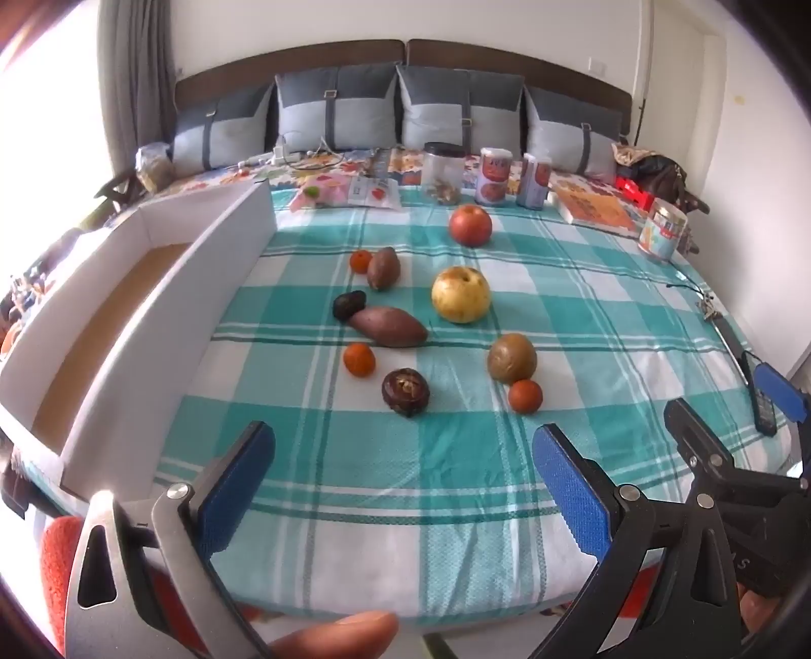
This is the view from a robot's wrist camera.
Operator: In the picture, would the white box seen at 168,325 be moved right or left to get to the reddish sweet potato?
Robot: Right.
Operator: The greenish-brown fruit seen at 512,359: which way does the small orange seen at 360,261 have to move to get there, right or left?
Robot: Right.
Operator: Horizontal direction for moving the dark wrinkled fruit seen at 348,305 to the red apple? (left/right)
Robot: Right.
Operator: With the white box seen at 168,325 as the reference, is the dark round fruit seen at 406,392 to its left or right in the image?
Robot: Right.
Operator: Moving the small orange seen at 360,261 so it sits at the teal-and-white checked cloth seen at 456,456: farther from the camera, or closer to the camera?
Robot: Closer.
Operator: With respect to the picture, does the teal-and-white checked cloth seen at 456,456 head down or up to reach the yellow pear?
Robot: Up.
